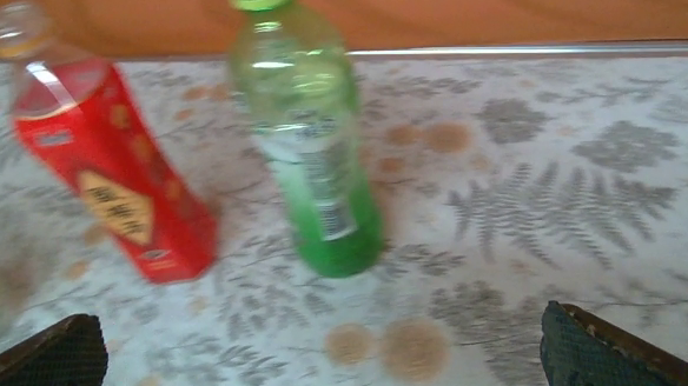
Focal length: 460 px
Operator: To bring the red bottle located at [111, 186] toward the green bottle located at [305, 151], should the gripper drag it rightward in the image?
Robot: yes
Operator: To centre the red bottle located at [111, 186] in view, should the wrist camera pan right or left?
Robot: left
